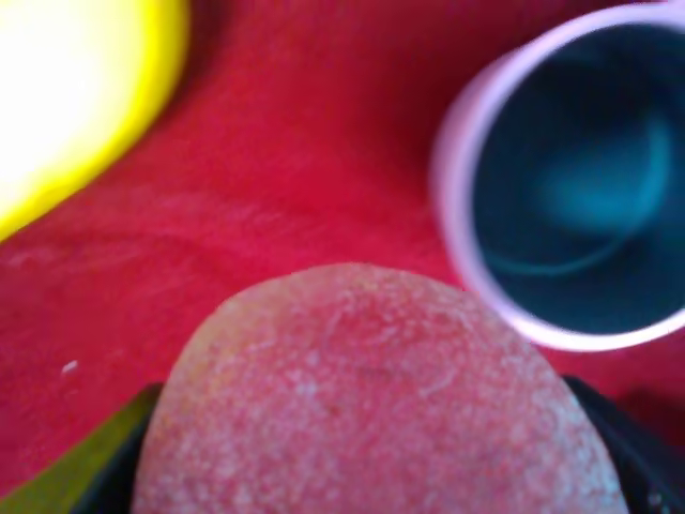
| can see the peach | true |
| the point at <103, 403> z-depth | 24.4 centimeters |
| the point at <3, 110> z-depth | 18.0 centimeters |
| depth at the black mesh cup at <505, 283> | no black mesh cup in view |
